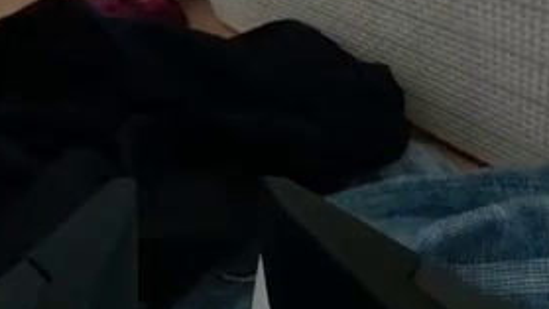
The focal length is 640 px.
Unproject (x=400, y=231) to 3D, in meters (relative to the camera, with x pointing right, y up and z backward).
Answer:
(0.038, -0.024, -0.218)

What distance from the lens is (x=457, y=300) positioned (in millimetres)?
71

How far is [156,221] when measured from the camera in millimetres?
187

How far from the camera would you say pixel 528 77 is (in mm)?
255

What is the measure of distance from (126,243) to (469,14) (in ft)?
0.686

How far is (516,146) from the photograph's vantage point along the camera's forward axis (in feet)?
0.933

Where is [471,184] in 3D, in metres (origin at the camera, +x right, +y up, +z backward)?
(0.061, -0.009, -0.224)

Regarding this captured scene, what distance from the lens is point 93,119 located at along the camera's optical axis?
0.198m

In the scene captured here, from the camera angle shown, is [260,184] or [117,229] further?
[260,184]

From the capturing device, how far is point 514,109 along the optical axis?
10.66 inches

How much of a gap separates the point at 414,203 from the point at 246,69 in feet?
0.242

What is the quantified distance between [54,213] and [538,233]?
0.119 meters

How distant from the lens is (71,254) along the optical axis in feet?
0.238

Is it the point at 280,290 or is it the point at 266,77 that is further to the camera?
the point at 266,77

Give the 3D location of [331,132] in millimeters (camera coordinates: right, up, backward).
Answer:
(19, 8, -238)

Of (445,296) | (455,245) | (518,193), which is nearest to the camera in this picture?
(445,296)

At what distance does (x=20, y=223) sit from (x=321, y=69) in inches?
6.00

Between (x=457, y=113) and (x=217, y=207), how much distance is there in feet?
0.459

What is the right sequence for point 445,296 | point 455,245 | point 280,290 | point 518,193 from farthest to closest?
point 518,193
point 455,245
point 280,290
point 445,296

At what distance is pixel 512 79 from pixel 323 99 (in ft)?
0.234

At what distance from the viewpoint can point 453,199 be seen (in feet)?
0.734

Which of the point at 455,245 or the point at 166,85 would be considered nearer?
the point at 455,245

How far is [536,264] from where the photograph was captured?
166 mm
